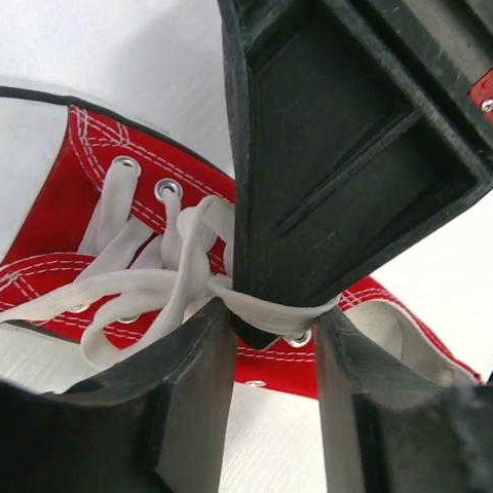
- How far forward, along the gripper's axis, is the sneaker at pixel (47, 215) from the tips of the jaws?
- 0.6 inches
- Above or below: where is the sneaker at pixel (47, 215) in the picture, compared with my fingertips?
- above
